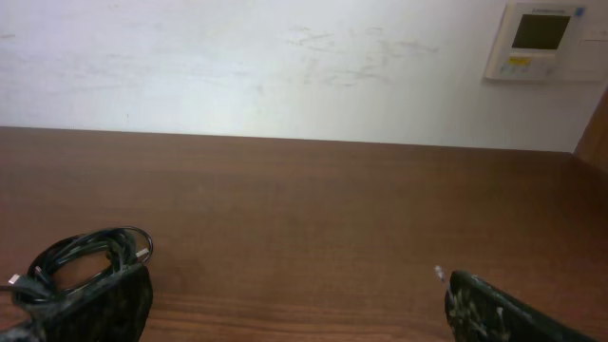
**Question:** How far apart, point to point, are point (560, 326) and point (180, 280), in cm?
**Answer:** ~30.8 cm

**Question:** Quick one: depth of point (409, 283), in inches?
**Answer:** ~12.4 in

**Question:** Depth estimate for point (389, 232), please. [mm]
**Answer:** ~386 mm

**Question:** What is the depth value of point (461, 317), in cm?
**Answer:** ~8.6 cm

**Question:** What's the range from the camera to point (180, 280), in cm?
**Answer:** ~30.5 cm

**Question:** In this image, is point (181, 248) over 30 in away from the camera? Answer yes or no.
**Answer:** no

